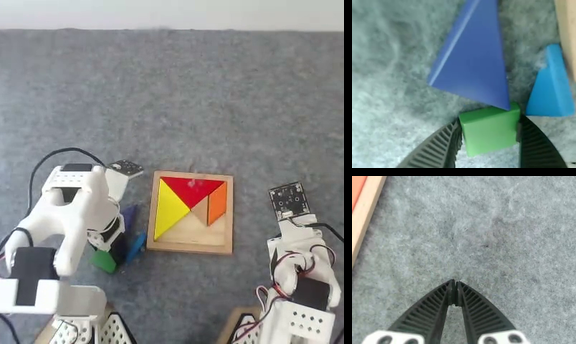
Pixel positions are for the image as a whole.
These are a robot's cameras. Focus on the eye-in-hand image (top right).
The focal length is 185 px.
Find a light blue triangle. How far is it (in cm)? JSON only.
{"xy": [550, 86], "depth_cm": 9.2}
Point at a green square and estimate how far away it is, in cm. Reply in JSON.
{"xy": [489, 129], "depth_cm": 11.0}
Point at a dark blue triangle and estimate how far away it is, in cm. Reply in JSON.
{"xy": [473, 62], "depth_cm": 7.7}
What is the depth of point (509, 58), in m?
0.090
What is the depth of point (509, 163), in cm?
15.9
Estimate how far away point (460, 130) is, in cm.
11.3
